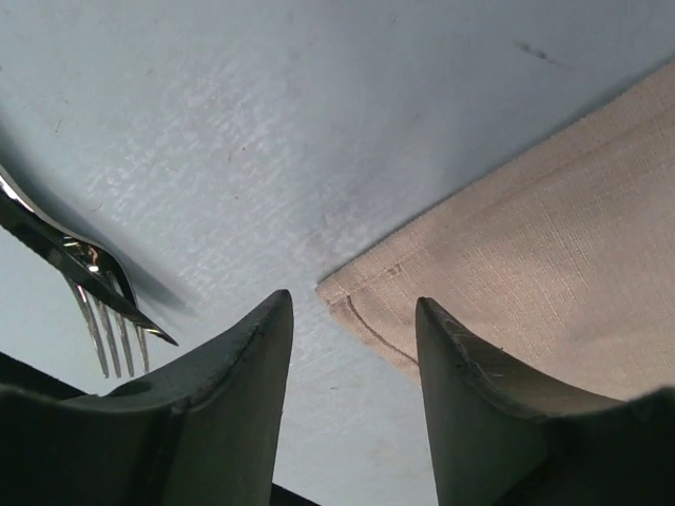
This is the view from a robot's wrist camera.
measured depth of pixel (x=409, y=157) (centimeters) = 13.8
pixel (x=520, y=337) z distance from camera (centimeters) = 18.8
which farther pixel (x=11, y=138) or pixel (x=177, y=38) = pixel (x=11, y=138)
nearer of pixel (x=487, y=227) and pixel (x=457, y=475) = pixel (x=457, y=475)
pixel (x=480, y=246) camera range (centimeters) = 15.8
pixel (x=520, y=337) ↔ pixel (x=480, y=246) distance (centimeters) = 5.6
